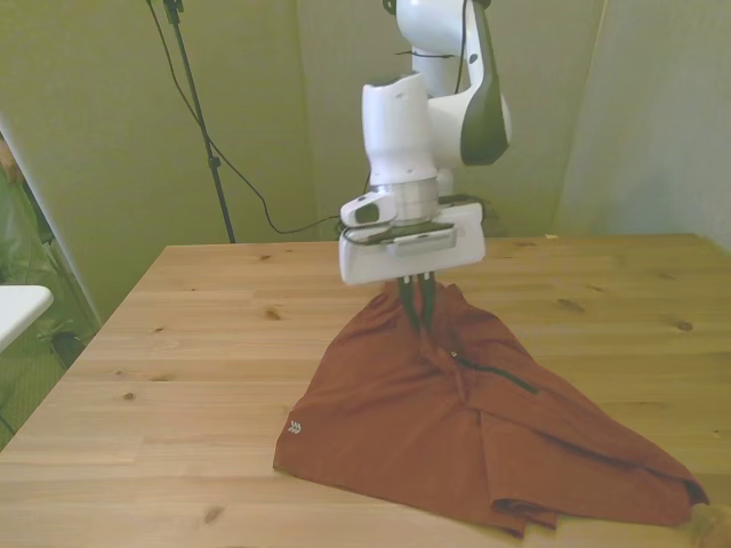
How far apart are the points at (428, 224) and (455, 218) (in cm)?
3.9
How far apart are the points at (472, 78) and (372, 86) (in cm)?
16.4
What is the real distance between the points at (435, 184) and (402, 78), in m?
0.13
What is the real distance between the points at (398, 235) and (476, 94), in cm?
20.9
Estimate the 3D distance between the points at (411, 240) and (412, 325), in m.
0.12
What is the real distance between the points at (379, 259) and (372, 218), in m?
0.06
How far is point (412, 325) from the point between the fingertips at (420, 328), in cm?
2.1
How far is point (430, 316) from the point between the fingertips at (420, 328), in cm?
2.6
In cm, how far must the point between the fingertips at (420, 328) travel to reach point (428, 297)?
5.2
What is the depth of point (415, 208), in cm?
55.4
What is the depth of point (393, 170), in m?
0.55
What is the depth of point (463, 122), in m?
0.57
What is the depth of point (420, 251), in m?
0.60
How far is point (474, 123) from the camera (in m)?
0.57
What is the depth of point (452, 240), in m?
0.60
